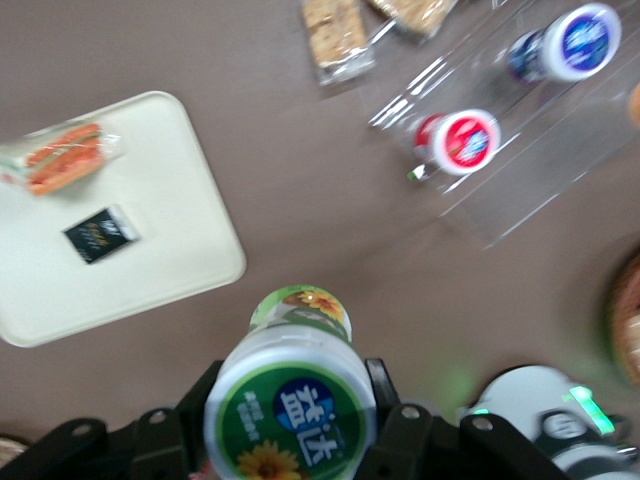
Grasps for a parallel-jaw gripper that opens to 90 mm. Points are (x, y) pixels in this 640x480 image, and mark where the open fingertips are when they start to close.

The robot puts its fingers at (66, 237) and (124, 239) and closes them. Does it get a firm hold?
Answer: No

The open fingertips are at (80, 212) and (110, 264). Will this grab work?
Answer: Yes

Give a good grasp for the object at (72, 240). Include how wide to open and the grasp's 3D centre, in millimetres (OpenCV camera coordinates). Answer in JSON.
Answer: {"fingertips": [[88, 209], [120, 256]], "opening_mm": 74, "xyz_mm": [-296, -10, 516]}

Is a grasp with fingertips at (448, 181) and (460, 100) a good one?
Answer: Yes

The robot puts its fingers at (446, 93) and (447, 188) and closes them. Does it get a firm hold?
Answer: Yes

